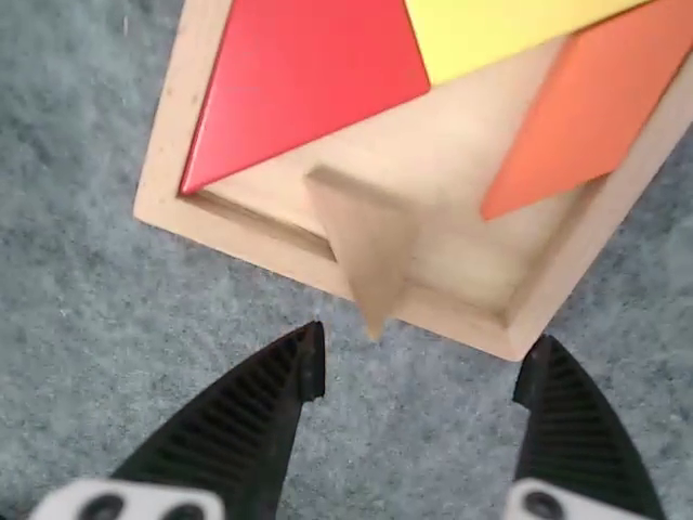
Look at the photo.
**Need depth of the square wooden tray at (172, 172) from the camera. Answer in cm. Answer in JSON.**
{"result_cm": 13.0}

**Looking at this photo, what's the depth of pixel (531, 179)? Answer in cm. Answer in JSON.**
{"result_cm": 13.1}

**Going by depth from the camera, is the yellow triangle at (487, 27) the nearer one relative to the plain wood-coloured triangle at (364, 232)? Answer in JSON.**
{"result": true}

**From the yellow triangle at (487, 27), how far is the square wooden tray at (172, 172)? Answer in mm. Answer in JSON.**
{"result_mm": 86}

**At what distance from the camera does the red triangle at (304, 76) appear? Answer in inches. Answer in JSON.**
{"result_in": 4.7}

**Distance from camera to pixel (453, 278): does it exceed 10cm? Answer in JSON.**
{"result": true}

